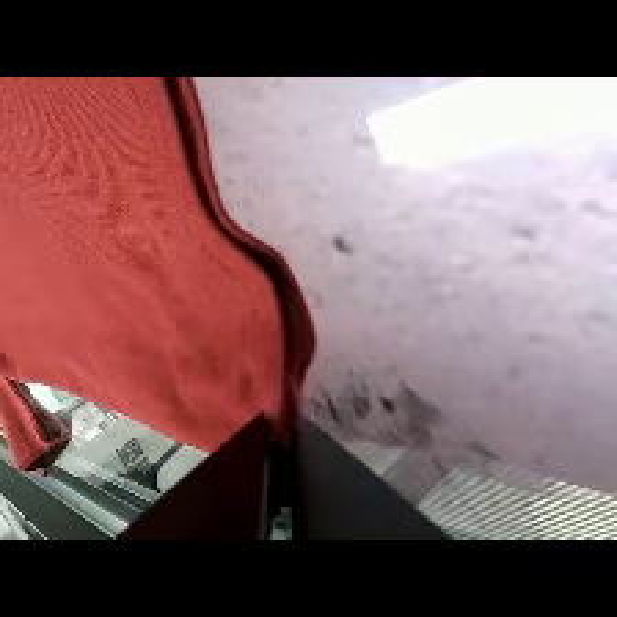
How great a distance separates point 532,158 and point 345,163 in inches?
1.44

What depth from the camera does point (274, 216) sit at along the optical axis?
0.470 feet

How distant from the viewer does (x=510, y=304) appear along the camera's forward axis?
110 mm

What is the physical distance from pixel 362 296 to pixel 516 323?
35 mm

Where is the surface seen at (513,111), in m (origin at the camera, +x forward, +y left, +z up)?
(0.091, -0.035, 0.033)

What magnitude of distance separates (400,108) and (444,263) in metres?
0.03

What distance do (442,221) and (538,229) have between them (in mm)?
17

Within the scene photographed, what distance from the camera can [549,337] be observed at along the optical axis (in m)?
0.11

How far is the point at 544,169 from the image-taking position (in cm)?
9.3

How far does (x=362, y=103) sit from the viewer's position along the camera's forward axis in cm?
10.9

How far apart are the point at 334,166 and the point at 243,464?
0.06 metres

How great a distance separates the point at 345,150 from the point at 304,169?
0.01 metres

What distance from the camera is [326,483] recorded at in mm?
118

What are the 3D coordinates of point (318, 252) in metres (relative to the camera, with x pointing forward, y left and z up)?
(0.139, -0.011, 0.020)

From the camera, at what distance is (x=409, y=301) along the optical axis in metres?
0.13

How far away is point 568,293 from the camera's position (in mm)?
101

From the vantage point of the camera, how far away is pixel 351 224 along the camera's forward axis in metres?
0.13

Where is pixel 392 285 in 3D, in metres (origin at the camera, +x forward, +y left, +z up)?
(0.129, -0.025, 0.012)
